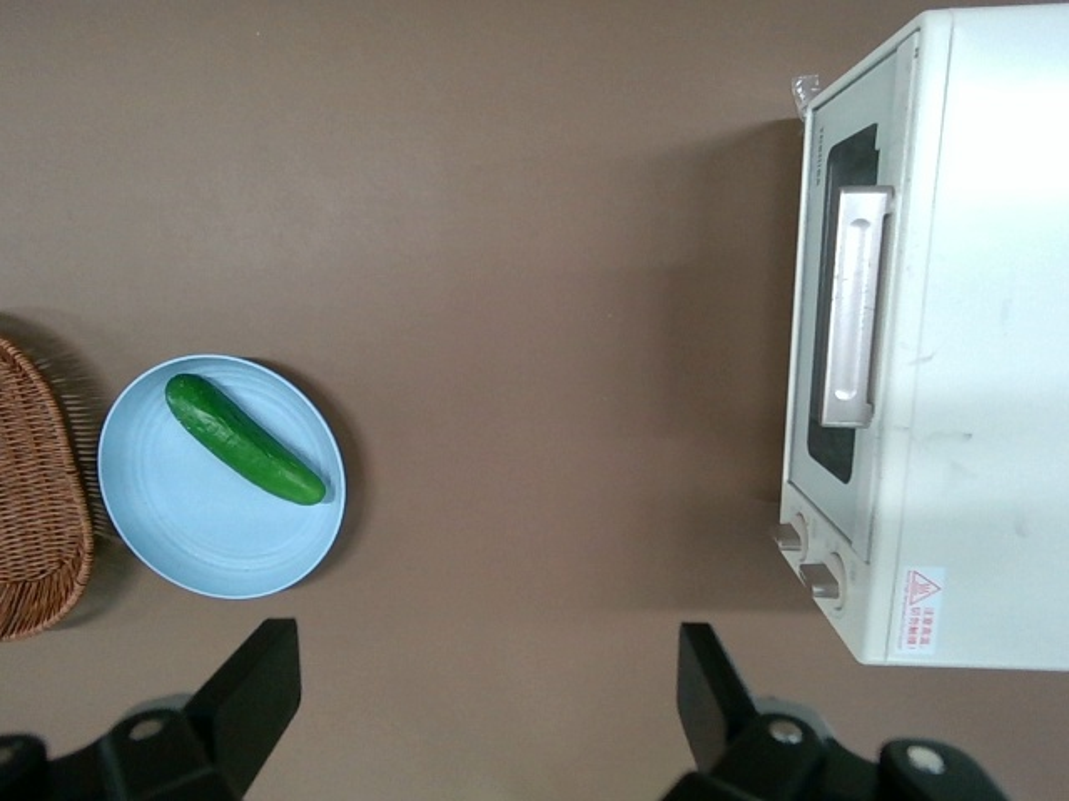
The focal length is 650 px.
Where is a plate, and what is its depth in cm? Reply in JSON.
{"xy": [184, 519], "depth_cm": 58.7}
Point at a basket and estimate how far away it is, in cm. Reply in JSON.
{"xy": [34, 501], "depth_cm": 58.4}
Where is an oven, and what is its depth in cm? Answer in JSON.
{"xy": [984, 334], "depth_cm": 33.4}
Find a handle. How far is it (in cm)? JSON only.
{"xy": [854, 304], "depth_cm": 35.2}
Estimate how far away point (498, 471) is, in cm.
57.6
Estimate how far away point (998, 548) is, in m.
0.355
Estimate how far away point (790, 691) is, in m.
0.607
